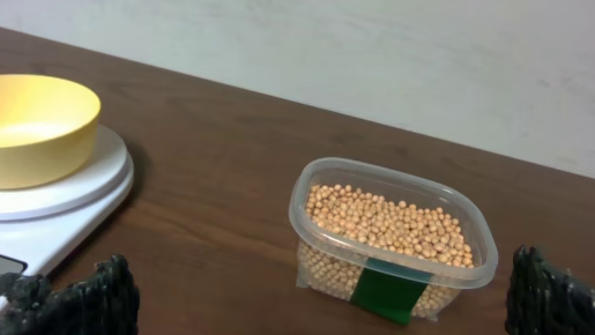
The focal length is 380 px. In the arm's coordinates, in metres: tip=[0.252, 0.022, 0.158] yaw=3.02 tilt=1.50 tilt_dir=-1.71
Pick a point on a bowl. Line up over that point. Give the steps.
Bowl: at (22, 116)
Spot straight below the gripper: below the image
Error right in the image ≈ -0.245 m
Error up in the image ≈ 0.237 m
Image right, in the arm's axes = (cos(yaw), sin(yaw)) = (cos(3.02), sin(3.02)) = (-0.993, 0.121)
Image up, in the arm's axes = (-sin(yaw), cos(yaw)) = (-0.121, -0.993)
Move = error right × image right + error up × image up = -0.245 × (-0.993, 0.121) + 0.237 × (-0.121, -0.993) = (0.215, -0.265) m
Goal = tip + move = (0.252, 0.022) + (0.215, -0.265) = (0.467, -0.243) m
Length of the move = √(0.215² + (-0.265)²) = 0.341 m
Lined up to begin with (within 0.02 m)? 0.341 ≥ 0.02, so no
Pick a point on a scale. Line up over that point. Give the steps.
Scale: at (16, 228)
Spot straight below the gripper: below the image
Error right in the image ≈ -0.195 m
Error up in the image ≈ 0.145 m
Image right, in the arm's axes = (cos(yaw), sin(yaw)) = (cos(3.02), sin(3.02)) = (-0.993, 0.121)
Image up, in the arm's axes = (-sin(yaw), cos(yaw)) = (-0.121, -0.993)
Move = error right × image right + error up × image up = -0.195 × (-0.993, 0.121) + 0.145 × (-0.121, -0.993) = (0.176, -0.168) m
Goal = tip + move = (0.252, 0.022) + (0.176, -0.168) = (0.428, -0.146) m
Length of the move = √(0.176² + (-0.168)²) = 0.243 m
Lined up to begin with (within 0.02 m)? 0.243 ≥ 0.02, so no
